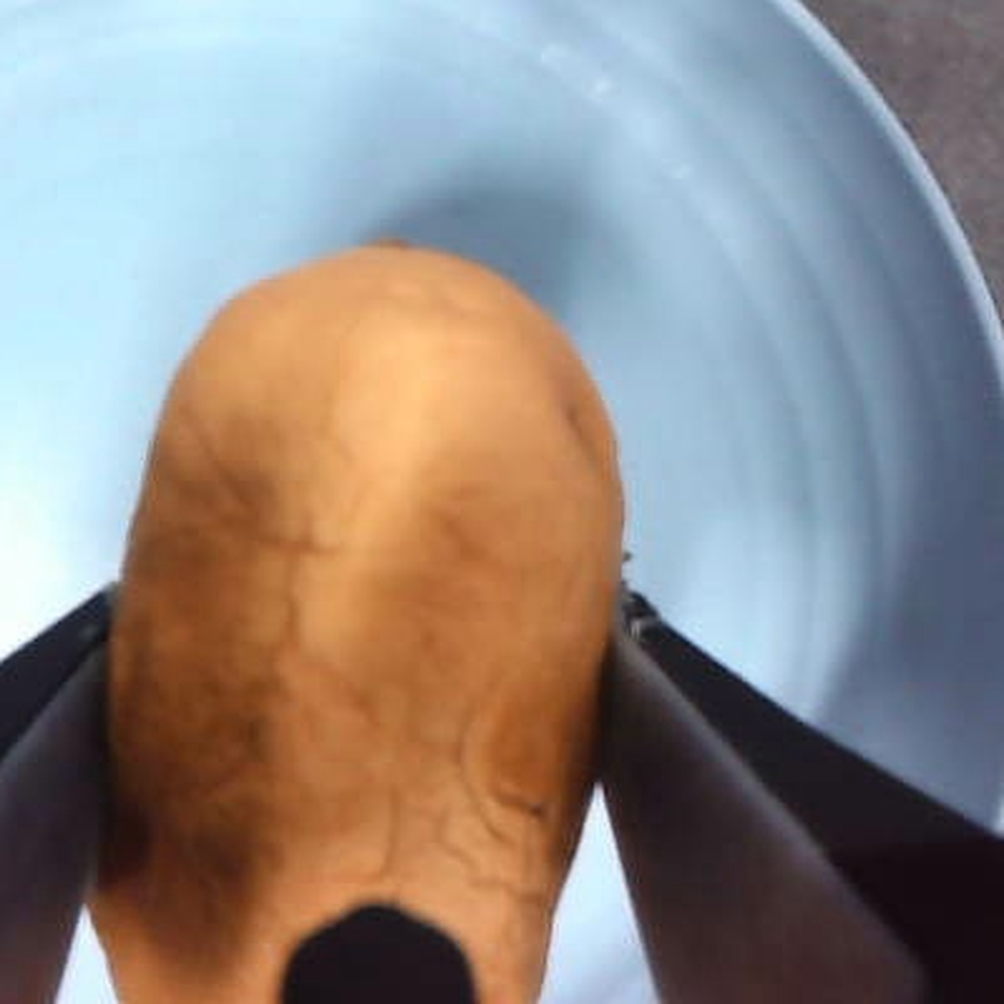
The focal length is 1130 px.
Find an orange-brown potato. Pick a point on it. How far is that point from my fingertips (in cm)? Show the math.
Where the fingertips would meet: at (358, 615), depth ≈ 13.4 cm
Orange-brown potato: at (371, 577), depth ≈ 9.9 cm
Ahead = object depth - fingertip depth = 9.9 - 13.4 = -3.5 cm
Right of the fingertips ≈ 0.1 cm
Down from the fingertips ≈ -1.0 cm
Distance = sqrt(ahead^2 + right^2 + down^2) = sqrt((-3.5)^2 + 0.1^2 + (-1.0)^2) = 3.6 cm
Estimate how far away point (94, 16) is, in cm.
14.7
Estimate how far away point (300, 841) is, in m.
0.098
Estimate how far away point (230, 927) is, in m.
0.100
